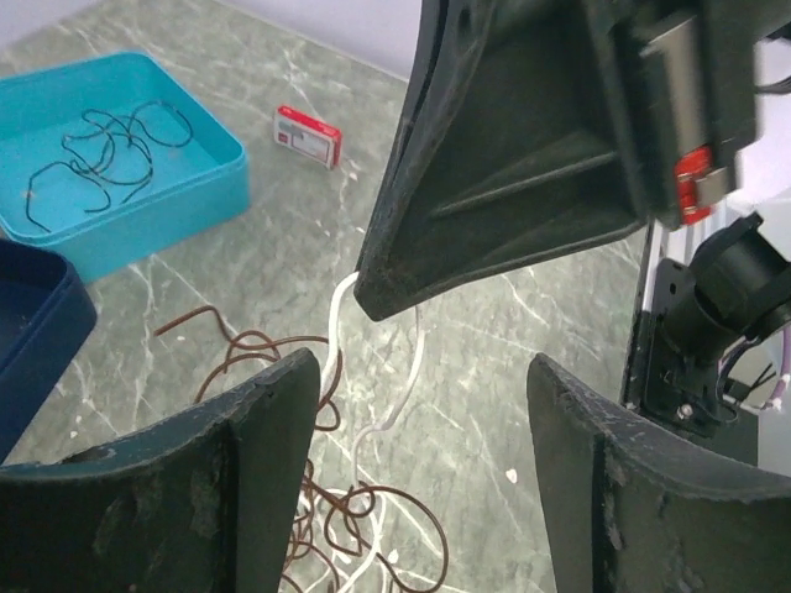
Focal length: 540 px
To get the small red box seen at (304, 132) to the dark blue tray seen at (10, 287), which way does it have to go in the frame: down or up?
Down
Moving left or right — which one takes the gripper toward the small red box seen at (304, 132)?
Left
The gripper should line up with the dark blue tray seen at (10, 287); which way should it move sideways?
Left
